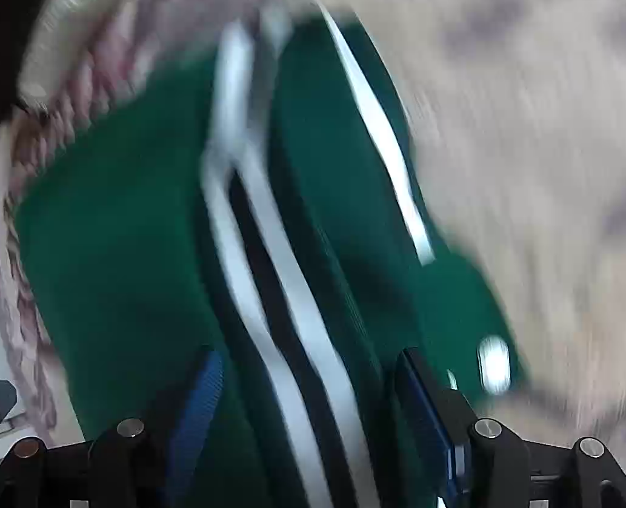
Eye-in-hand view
which nearer the spot at pixel <364, 97> or the spot at pixel <556, 250>: the spot at pixel <556, 250>
the spot at pixel <555, 429> distance from viewpoint: 160 mm
spatial distance the spot at pixel <555, 429> to the spot at pixel <602, 298>: 78 mm
point-to-point distance the spot at pixel <463, 232>–the spot at pixel <556, 250>: 52 mm
the spot at pixel <456, 205> camera range: 182 mm
depth to the spot at pixel <463, 232>: 182 mm
the spot at pixel <602, 298> camera range: 148 mm
